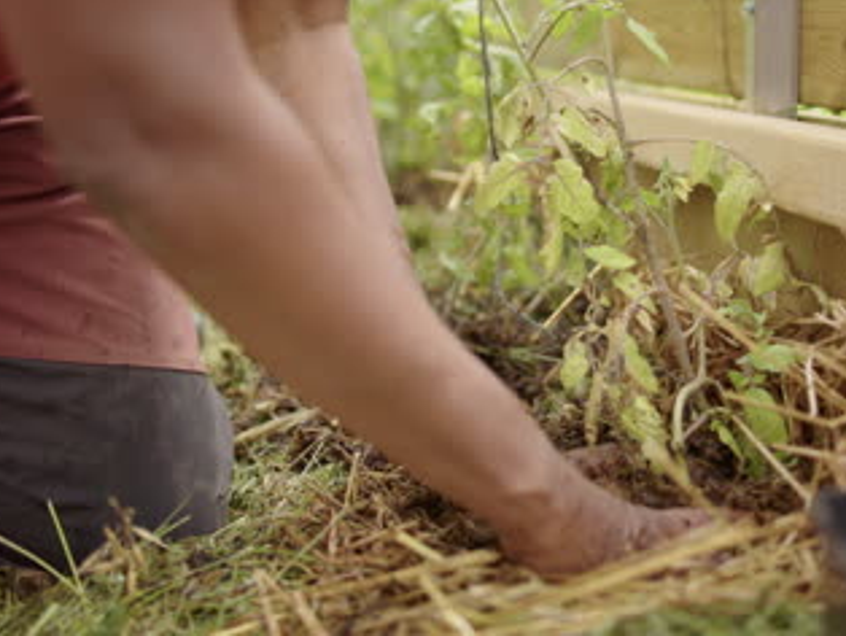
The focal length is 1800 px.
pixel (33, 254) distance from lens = 4.4 feet
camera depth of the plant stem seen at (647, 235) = 4.1 feet
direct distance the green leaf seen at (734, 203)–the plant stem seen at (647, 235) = 0.2 feet
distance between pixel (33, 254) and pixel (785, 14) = 2.0 feet
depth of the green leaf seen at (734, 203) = 4.0 feet
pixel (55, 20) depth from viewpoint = 2.8 feet
